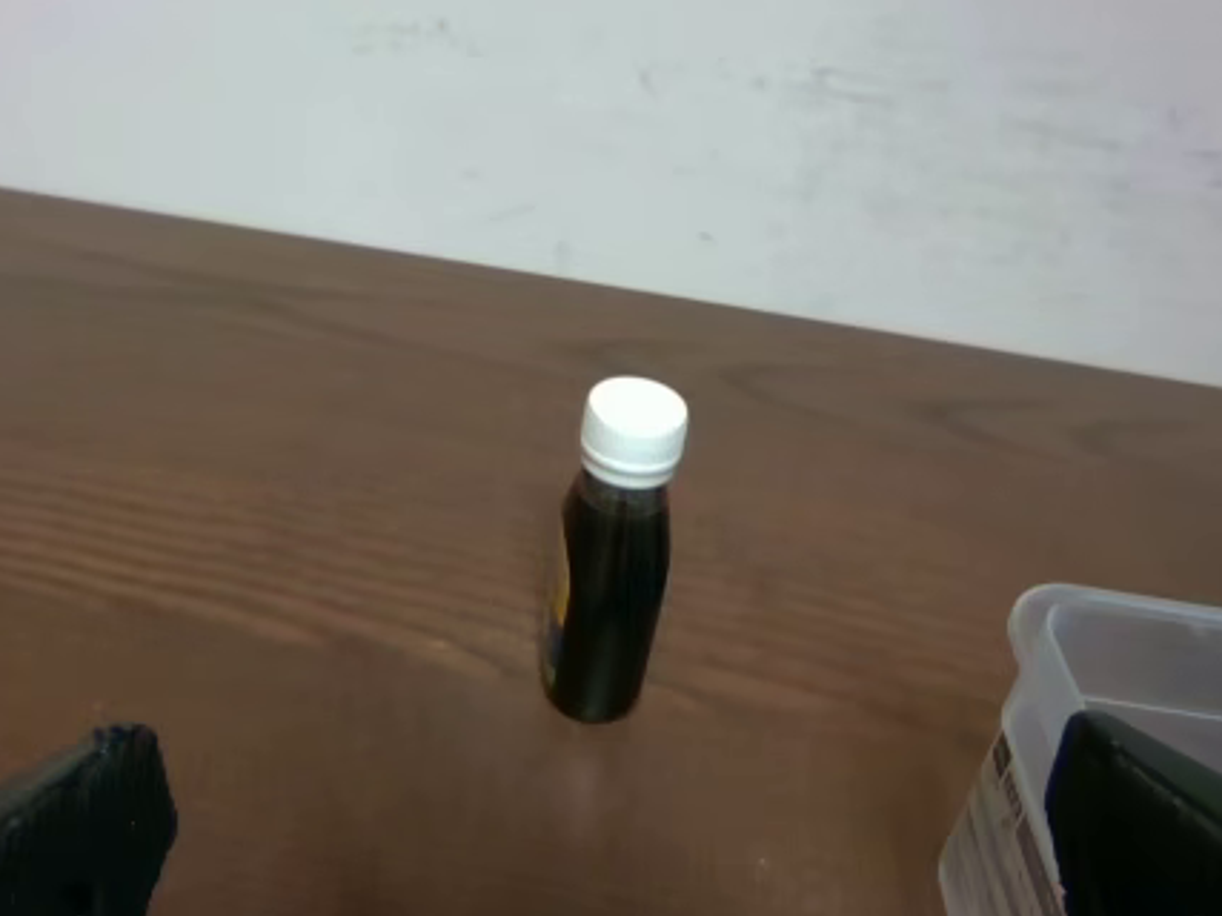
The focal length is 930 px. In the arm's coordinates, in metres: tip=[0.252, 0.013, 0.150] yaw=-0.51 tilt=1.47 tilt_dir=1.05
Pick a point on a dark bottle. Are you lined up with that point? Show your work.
Dark bottle: pixel (633, 422)
Where the gripper would land if it went straight down: below the picture
Error right in the picture: about 0.021 m
Error up in the picture: about 0.159 m
Picture right, in the arm's axes = (cos(yaw), sin(yaw)) = (cos(-0.51), sin(-0.51)) = (0.873, -0.488)
Picture up, in the arm's axes = (-sin(yaw), cos(yaw)) = (0.488, 0.873)
Move = error right * picture right + error up * picture up = 0.021 * (0.873, -0.488) + 0.159 * (0.488, 0.873) = (0.096, 0.129) m
Target = tip + move = (0.252, 0.013) + (0.096, 0.129) = (0.348, 0.142) m
Length of the move = sqrt(0.096^2 + 0.129^2) = 0.161 m
Lined up (within 0.02 m)? 0.161 >= 0.02, so no
